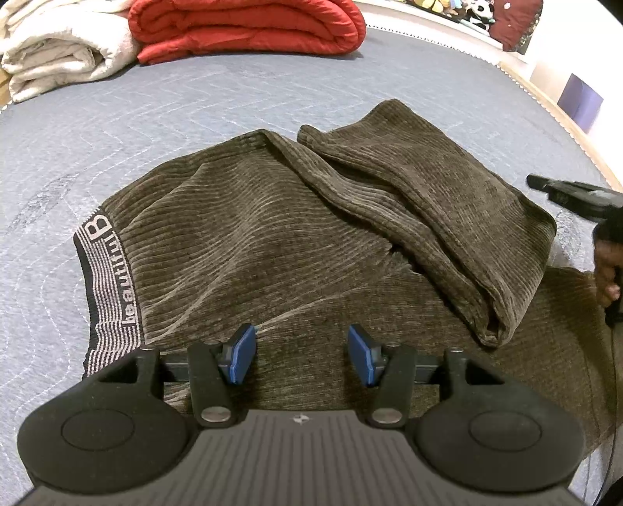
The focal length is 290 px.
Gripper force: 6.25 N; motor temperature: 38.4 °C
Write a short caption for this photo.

Ribbed garment in front of a gripper

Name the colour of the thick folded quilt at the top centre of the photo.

Red

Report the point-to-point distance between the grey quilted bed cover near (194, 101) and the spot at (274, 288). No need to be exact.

About 430 mm

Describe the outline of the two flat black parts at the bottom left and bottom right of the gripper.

They have a rounded, disc-like outline.

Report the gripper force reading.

6.25 N

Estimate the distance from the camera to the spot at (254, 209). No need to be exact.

About 244 mm

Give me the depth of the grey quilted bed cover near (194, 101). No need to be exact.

About 443 mm

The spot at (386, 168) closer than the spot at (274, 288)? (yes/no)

No

